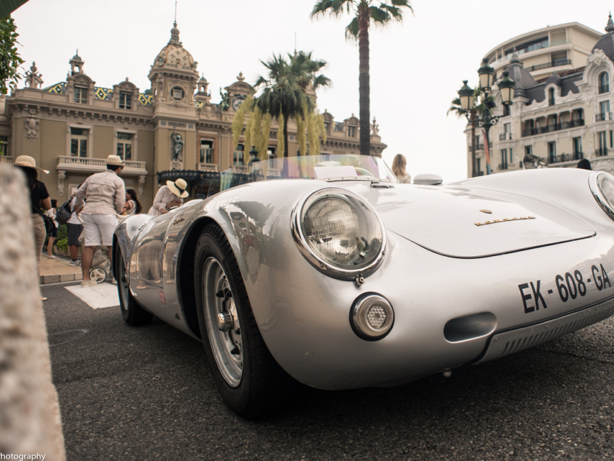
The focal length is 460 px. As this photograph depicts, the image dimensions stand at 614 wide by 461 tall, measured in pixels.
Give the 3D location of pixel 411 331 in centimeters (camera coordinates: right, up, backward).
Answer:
(31, -29, -134)

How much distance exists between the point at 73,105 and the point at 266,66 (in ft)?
47.4

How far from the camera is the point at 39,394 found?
0.43 metres

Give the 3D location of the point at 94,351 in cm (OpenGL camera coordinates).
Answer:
(-122, -69, -274)

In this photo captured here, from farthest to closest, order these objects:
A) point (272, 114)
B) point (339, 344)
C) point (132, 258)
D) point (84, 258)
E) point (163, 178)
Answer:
point (163, 178) → point (272, 114) → point (84, 258) → point (132, 258) → point (339, 344)

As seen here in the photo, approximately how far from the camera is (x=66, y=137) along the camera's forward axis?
30.1 m

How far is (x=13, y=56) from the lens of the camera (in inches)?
195

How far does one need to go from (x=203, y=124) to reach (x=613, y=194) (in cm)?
3322

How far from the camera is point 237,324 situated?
71.7 inches

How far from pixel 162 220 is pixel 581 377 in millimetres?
2101

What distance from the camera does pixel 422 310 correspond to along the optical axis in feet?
4.47

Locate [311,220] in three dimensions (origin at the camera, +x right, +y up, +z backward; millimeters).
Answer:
(17, 32, -1457)

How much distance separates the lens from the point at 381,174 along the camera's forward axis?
10.3ft

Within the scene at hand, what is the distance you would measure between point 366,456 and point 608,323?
2017 millimetres

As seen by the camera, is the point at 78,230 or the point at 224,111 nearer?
the point at 78,230

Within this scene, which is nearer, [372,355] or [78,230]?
[372,355]

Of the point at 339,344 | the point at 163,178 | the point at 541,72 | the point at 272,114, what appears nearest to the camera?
the point at 339,344

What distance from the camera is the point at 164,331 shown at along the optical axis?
3.13 meters

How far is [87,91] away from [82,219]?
29.4 meters

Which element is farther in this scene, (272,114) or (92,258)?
(272,114)

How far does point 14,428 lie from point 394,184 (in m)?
2.30

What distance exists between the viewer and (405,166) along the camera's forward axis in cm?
489

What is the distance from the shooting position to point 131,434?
164 cm
